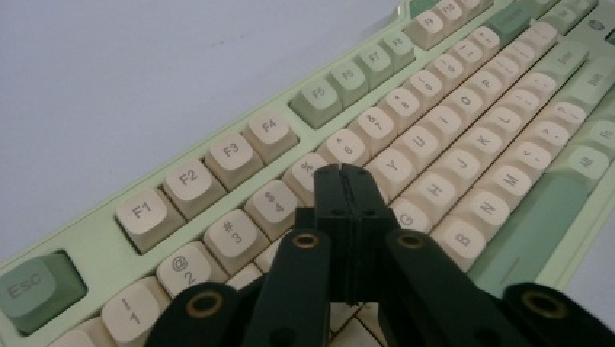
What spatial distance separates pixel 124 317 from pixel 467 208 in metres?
0.127

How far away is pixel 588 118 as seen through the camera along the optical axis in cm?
16.1

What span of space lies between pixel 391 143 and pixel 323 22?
0.136m

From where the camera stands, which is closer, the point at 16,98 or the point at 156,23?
the point at 16,98

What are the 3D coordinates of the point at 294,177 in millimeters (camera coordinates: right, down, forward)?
(-5, 2, 122)

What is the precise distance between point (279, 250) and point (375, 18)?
0.737 feet

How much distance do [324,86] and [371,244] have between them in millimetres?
89

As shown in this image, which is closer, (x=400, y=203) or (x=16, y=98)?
(x=400, y=203)

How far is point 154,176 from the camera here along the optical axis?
12.3cm

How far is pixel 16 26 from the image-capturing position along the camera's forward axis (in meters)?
0.222

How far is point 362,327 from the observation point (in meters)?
0.101

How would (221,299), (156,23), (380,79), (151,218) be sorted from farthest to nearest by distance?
(156,23)
(380,79)
(151,218)
(221,299)

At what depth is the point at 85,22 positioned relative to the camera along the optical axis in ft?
0.742

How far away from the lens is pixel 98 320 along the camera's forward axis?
9.6cm

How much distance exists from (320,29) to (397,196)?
15.3cm

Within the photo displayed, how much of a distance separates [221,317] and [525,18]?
0.229m

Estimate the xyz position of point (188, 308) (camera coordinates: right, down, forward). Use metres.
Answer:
(-0.022, 0.025, 0.057)

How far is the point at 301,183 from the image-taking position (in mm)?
122

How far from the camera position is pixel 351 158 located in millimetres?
130

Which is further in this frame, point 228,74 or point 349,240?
point 228,74

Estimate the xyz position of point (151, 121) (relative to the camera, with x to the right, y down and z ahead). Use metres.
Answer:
(-0.089, -0.030, 0.180)

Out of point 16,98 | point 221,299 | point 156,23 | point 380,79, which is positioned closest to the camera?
point 221,299

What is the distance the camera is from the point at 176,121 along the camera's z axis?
0.181 meters
